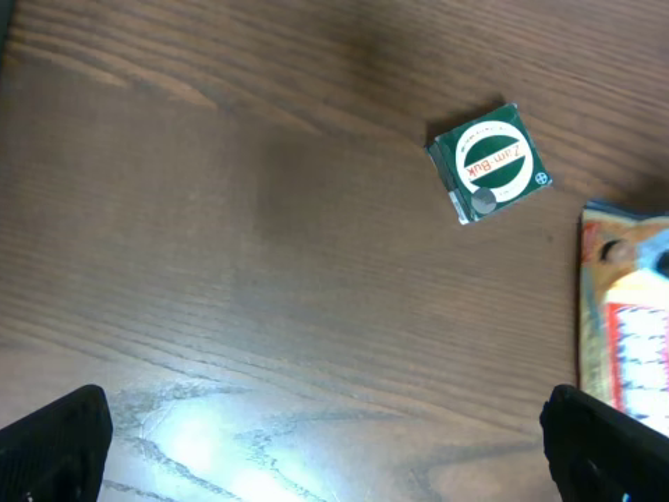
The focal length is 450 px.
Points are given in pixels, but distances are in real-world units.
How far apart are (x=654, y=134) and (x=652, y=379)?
186 millimetres

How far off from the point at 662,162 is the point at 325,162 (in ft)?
0.86

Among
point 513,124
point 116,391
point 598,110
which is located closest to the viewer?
point 116,391

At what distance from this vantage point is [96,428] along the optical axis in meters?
0.09

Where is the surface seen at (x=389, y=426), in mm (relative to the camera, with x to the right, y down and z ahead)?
(38, 121, 312)

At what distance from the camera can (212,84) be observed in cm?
31.0

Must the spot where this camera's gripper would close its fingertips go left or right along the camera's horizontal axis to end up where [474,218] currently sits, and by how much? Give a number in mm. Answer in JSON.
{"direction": "right", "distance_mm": 98}

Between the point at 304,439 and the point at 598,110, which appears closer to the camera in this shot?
the point at 304,439

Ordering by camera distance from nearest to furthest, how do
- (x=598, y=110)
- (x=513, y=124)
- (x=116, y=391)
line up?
(x=116, y=391)
(x=513, y=124)
(x=598, y=110)

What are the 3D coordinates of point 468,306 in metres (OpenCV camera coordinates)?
(0.096, 0.039, 0.325)

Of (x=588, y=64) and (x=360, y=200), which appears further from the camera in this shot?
(x=588, y=64)

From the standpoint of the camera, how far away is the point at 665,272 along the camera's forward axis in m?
0.32

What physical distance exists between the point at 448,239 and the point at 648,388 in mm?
181

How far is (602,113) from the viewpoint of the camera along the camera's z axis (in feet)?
1.15

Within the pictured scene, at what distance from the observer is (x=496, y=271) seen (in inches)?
12.98

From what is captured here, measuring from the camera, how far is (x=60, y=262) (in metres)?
0.29

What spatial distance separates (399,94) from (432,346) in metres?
0.18

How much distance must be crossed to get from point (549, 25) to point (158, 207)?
32.1 centimetres

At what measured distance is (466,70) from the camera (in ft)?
1.10

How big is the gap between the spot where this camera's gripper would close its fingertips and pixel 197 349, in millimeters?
223

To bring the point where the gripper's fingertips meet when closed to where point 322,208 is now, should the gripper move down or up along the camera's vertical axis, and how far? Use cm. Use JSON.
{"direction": "up", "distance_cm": 6.4}

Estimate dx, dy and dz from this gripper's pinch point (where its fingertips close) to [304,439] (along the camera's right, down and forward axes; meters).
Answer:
(-0.017, 0.093, 0.209)

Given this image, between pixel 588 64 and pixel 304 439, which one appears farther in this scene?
pixel 588 64

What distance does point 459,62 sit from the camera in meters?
0.34

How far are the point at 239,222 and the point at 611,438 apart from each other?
26.2 cm

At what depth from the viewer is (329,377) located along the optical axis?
30.9 cm

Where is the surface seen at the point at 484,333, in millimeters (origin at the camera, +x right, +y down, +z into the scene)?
(107, 59, 325)
